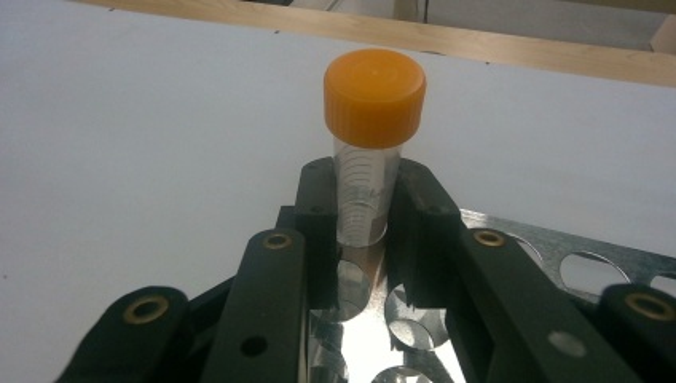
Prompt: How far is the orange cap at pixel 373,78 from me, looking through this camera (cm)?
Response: 6.5 centimeters

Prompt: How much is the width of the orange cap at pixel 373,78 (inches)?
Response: 0.7 inches

